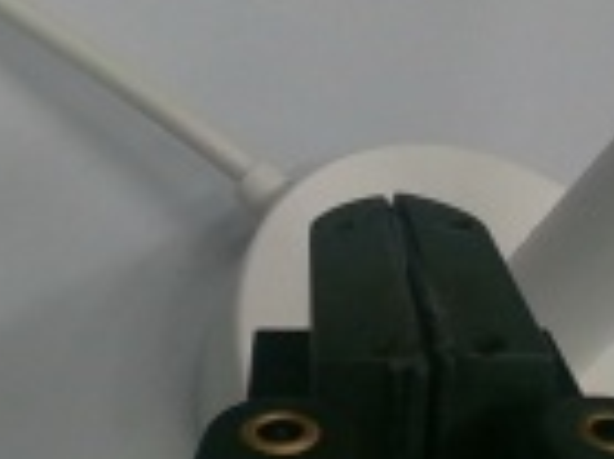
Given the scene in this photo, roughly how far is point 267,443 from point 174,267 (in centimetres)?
13.4

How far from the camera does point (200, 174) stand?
218 millimetres

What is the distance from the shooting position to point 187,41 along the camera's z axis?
9.58 inches

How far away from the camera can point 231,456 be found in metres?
0.068

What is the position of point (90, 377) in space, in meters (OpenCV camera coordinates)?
(-0.041, 0.028, 0.182)

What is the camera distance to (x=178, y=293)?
0.198m

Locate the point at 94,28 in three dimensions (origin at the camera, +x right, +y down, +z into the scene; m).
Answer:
(-0.052, -0.050, 0.235)

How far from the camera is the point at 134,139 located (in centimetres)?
21.9

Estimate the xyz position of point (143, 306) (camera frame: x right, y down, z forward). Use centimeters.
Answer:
(-3.3, 1.6, 19.4)

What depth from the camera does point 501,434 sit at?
0.078 meters

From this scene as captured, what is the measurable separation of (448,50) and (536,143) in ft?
0.123

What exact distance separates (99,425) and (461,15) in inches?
6.80

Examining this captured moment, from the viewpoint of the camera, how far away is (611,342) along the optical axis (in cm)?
15.3

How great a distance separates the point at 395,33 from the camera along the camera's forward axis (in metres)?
0.272

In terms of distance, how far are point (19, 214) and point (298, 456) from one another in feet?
0.469

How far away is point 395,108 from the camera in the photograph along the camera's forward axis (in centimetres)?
25.4
